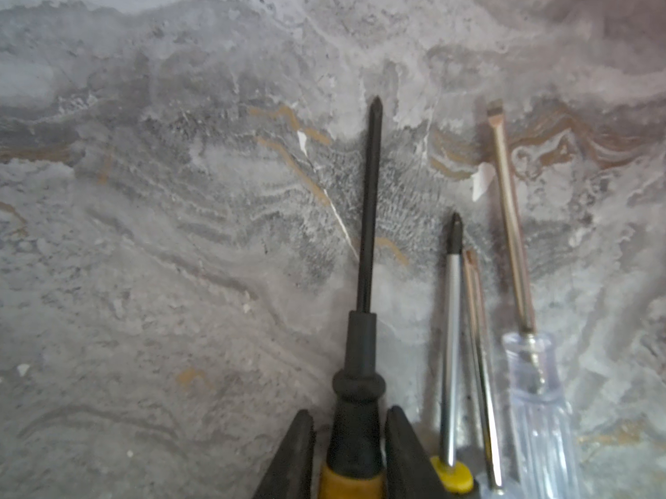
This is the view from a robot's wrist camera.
From where this photo was taken, how far away is point (548, 469) (cm)?
Answer:
9.6cm
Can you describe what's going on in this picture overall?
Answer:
Four screwdrivers lie side by side on a grey marbled surface with brownish streaks, their tips pointing toward the top of the picture. The longest one, with a black shaft, is near the middle, between two black gripper fingers at the bottom edge. The other three are grouped on the right, and the left side of the surface is empty.
What's the camera depth reading for point (91, 453) (cm)?
Answer:
9.8cm
If you measured straight from point (91, 453) to the black-yellow screwdriver near (356, 385) with a ruler, what would you get (cm)?
Answer:
8.8cm
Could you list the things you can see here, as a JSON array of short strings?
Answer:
["screwdriver with a black shaft and a black and yellow-orange handle", "screwdriver with a silver shaft, dark tip and yellow on its handle", "thin metal screwdriver with a flat tip", "screwdriver with a clear handle", "black gripper fingers", "grey marbled surface"]
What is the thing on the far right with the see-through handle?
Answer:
It is a flat-tipped screwdriver with a clear plastic handle.
From where this photo was taken, how far away is point (438, 12) (cm)?
Answer:
10.2cm
